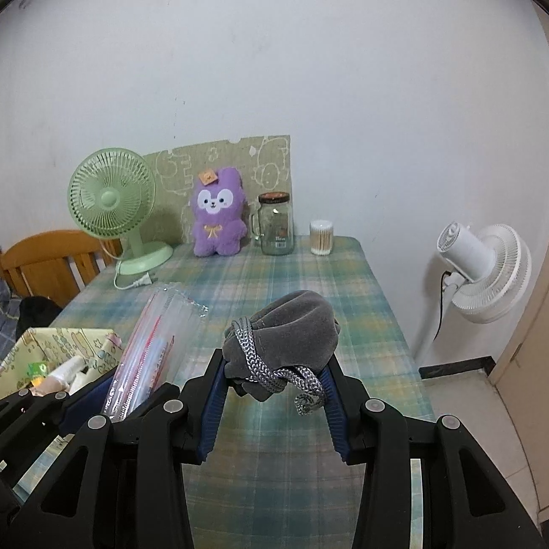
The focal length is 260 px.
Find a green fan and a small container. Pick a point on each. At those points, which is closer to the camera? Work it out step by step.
Green fan: at (112, 187), depth: about 45.2 cm
Small container: at (274, 231), depth: about 58.9 cm
Compare the depths: 45.2 < 58.9
Answer: green fan
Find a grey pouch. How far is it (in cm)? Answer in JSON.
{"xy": [297, 330], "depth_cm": 10.3}
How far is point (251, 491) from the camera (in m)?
0.195
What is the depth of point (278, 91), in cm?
50.3
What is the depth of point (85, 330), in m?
0.261
